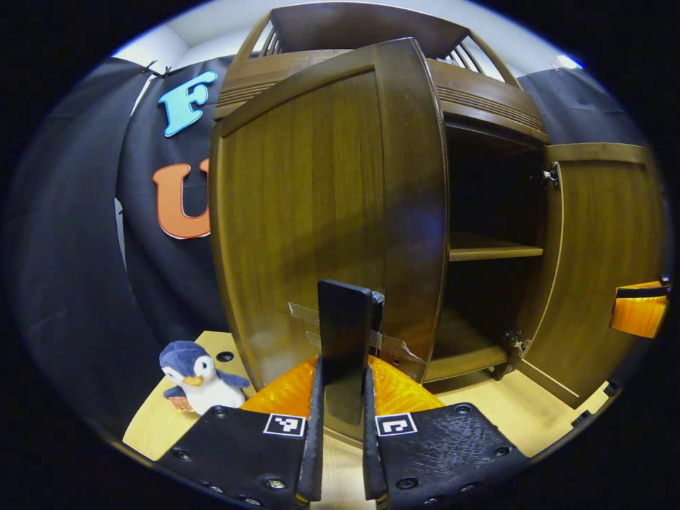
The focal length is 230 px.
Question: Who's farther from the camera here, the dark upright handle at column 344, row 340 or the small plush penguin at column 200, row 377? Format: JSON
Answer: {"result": "small plush penguin"}

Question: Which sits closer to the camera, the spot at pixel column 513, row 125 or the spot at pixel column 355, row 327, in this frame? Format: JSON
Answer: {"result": "spot at pixel column 355, row 327"}

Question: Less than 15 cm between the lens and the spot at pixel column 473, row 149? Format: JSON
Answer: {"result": false}

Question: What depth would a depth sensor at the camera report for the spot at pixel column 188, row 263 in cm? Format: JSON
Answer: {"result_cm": 61.7}

